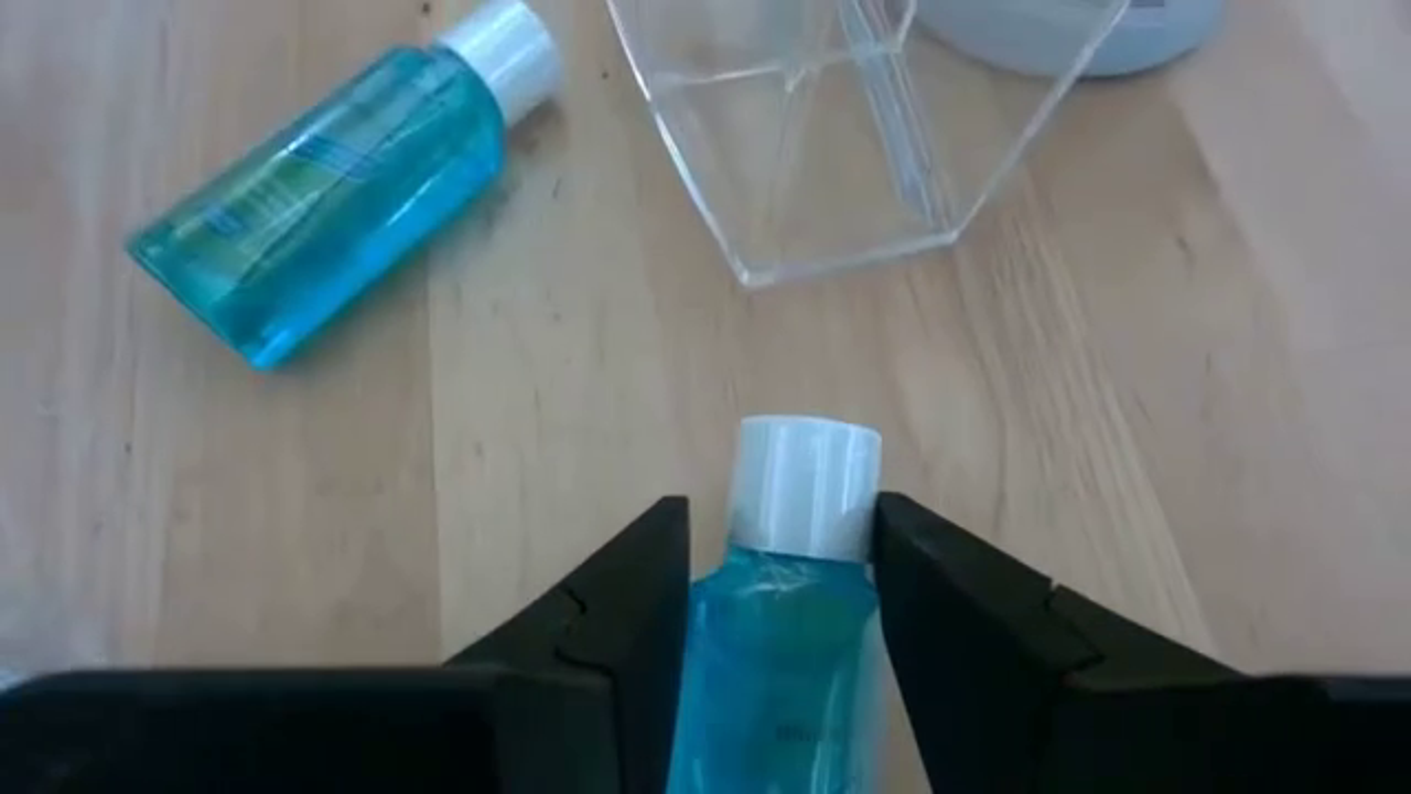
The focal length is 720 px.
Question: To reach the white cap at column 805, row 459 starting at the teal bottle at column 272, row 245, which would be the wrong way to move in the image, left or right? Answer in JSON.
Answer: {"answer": "left"}

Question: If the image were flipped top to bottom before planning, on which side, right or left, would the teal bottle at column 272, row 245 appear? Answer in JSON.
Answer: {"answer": "left"}

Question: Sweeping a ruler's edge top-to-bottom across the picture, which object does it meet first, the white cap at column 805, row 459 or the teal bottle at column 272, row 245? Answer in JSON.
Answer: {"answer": "the teal bottle"}

